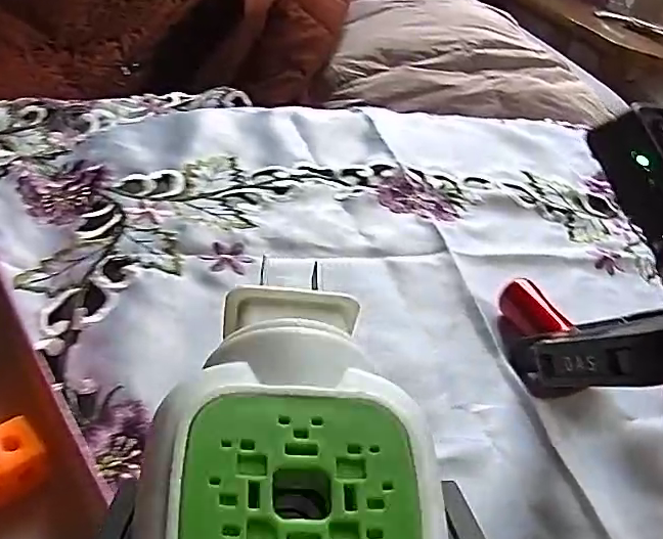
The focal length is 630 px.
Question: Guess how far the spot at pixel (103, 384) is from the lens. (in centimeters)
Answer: About 25.3 cm.

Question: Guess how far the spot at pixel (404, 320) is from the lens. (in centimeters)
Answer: About 32.9 cm.

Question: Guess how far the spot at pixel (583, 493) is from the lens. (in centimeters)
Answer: About 25.4 cm.

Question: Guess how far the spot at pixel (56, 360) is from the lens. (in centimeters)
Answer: About 27.0 cm.

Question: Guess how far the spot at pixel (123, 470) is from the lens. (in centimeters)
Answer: About 22.0 cm.

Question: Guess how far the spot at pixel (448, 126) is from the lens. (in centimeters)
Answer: About 54.5 cm.

